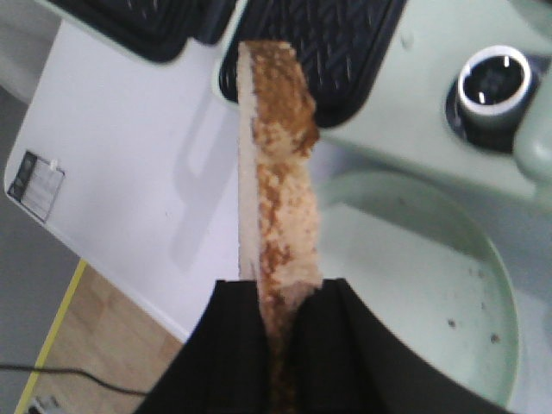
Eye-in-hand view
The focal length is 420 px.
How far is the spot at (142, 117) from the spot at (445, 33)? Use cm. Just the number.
35.5
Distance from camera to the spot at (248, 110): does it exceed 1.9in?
yes
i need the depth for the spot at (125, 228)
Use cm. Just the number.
47.1
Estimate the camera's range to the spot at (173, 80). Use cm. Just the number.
48.5
